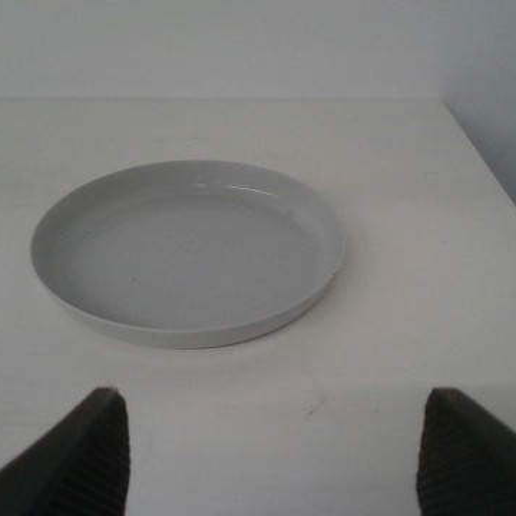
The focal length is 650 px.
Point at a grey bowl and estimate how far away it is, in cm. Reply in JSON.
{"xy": [189, 250], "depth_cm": 41.0}
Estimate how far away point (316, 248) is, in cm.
41.0
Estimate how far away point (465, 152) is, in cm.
53.3
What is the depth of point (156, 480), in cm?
27.5
